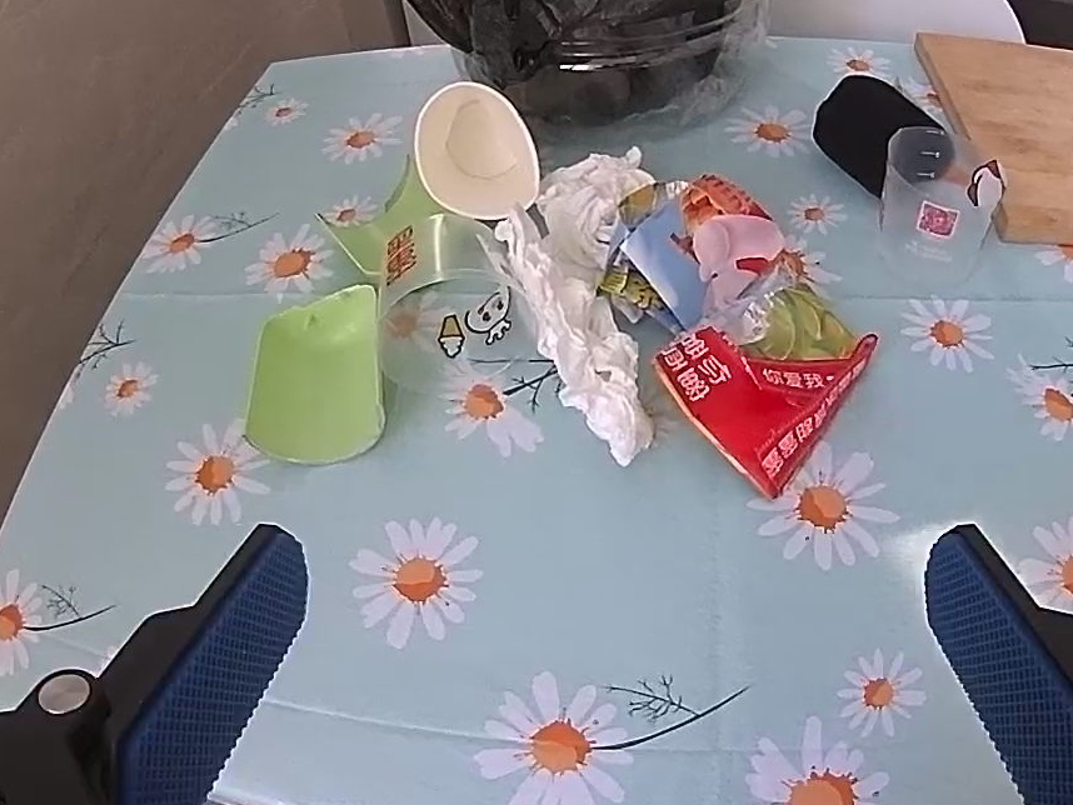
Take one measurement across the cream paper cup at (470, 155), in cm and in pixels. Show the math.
Real size ≈ 6.8 cm
Edges: (419, 181), (527, 127)
Apparent size = √((527 - 419)² + (181 - 127)²) = 121 px
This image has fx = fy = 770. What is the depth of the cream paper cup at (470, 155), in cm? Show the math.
Distance = focal length · real size / apparent size = 770 · 6.8 / 121 = 43.3 cm
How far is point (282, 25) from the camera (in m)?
1.04
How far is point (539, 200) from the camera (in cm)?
43.3
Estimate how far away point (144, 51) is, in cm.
72.5
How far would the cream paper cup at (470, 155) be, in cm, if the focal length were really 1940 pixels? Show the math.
Distance = focal length · real size / apparent size = 1940 · 6.8 / 121 = 109.0 cm
